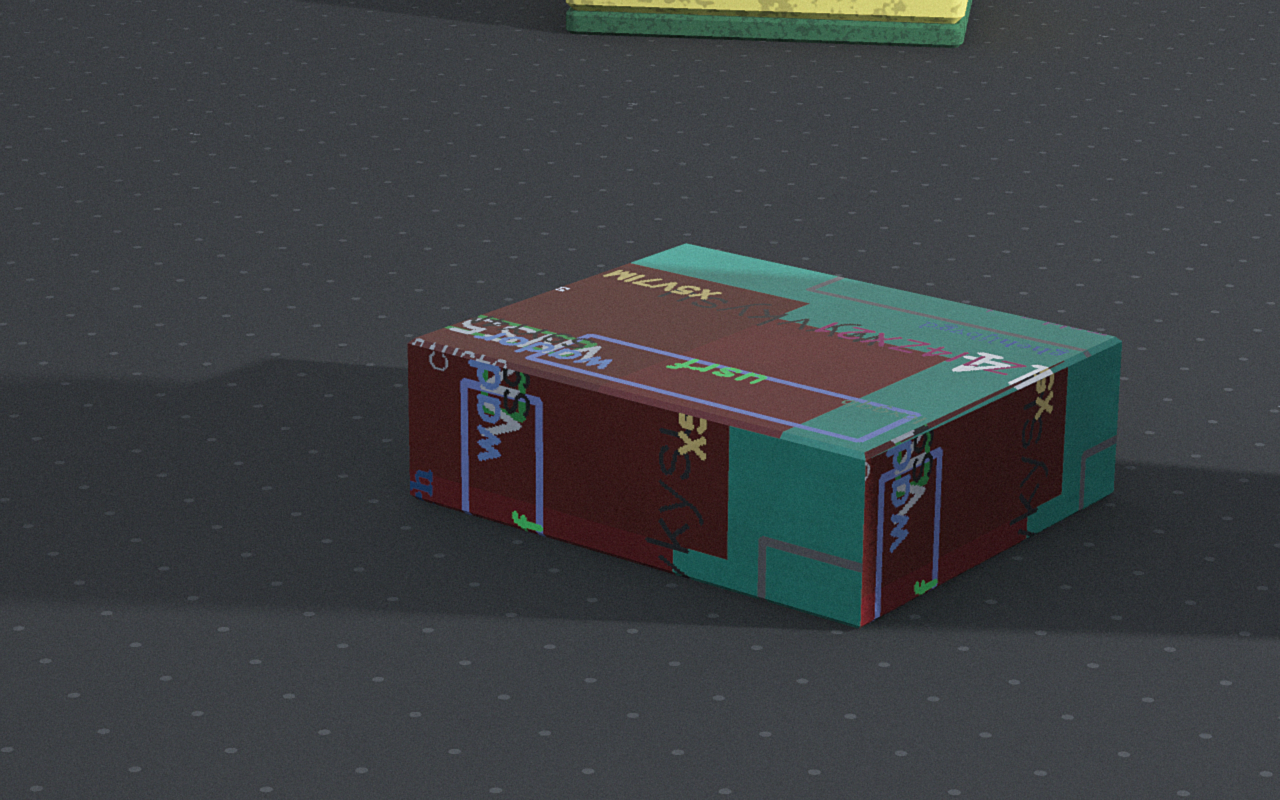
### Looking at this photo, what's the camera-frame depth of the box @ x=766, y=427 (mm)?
Approx. 449 millimeters.

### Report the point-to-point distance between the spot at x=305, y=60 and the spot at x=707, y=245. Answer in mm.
Approx. 191 millimeters.

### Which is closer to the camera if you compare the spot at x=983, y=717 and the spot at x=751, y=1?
The spot at x=983, y=717.

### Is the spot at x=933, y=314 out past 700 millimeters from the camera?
Nope.

